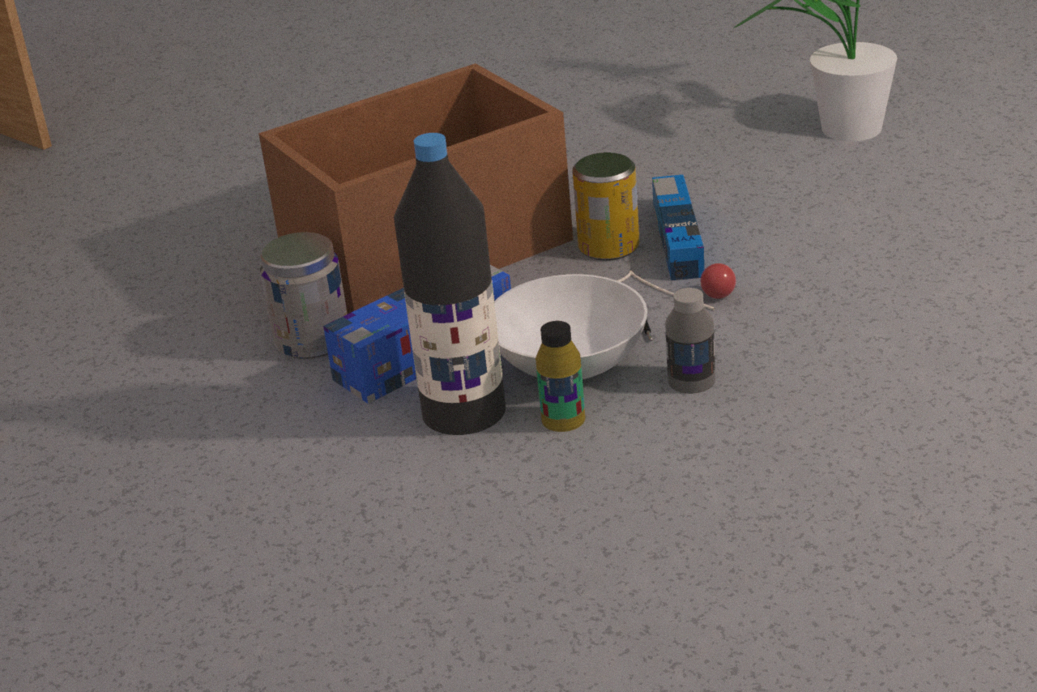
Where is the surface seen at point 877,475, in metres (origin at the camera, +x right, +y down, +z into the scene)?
(0.342, 0.123, 1.576)

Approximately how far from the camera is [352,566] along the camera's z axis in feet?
5.016

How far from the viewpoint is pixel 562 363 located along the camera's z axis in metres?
1.641

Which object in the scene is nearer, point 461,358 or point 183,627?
point 183,627

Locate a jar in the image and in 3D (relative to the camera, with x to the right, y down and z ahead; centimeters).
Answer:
(301, 292), at (-23.4, -5.8, 179.1)

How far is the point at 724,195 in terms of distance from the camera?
6.843 ft

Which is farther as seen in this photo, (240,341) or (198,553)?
(240,341)

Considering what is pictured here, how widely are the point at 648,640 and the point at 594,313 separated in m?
0.507

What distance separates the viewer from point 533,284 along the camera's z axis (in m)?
1.829

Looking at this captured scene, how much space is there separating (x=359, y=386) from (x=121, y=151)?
31.10 inches

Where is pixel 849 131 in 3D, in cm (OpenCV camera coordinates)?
(43.4, -28.1, 217.5)

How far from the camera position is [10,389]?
1.843 metres

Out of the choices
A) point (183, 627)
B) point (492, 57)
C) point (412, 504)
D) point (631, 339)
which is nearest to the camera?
point (183, 627)

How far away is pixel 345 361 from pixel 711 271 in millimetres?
423

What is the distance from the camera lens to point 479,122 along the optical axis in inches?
82.74

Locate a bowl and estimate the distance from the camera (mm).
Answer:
[578,305], 1836 mm

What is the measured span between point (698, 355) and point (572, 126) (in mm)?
689

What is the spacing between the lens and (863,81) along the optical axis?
212.2 cm

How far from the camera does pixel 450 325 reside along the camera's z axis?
5.323 ft
